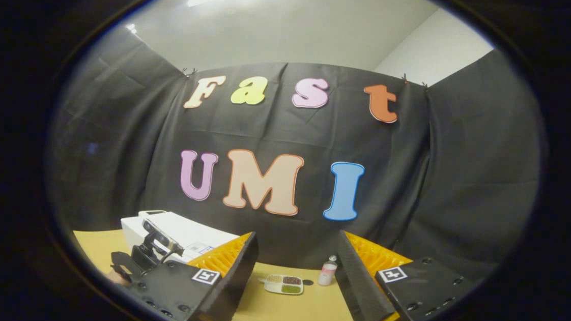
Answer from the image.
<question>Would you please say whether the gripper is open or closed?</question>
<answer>The gripper is open.</answer>
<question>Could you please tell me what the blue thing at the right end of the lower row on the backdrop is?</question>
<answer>A letter I</answer>
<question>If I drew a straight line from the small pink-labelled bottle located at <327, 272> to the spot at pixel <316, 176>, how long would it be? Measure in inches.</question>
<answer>19.3 in.</answer>
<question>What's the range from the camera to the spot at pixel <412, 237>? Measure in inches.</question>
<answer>21.4 in.</answer>
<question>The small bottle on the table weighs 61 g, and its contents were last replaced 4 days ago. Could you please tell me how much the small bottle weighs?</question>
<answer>61 g</answer>
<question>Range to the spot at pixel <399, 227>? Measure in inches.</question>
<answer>24.4 in.</answer>
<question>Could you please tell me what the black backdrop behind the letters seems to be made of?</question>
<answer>Fabric</answer>
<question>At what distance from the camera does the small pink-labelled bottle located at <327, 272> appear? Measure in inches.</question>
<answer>19.7 in.</answer>
